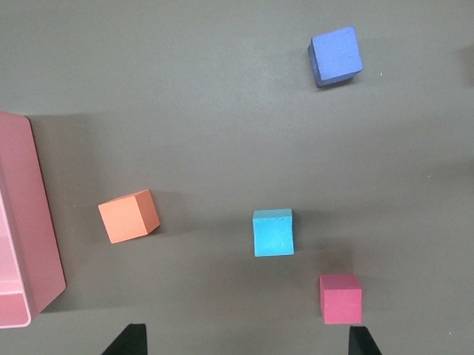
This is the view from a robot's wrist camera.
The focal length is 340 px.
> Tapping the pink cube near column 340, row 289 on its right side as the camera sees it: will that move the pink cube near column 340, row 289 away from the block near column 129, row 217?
no
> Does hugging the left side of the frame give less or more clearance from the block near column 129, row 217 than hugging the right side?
less
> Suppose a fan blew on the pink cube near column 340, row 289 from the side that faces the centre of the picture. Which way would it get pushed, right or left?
right
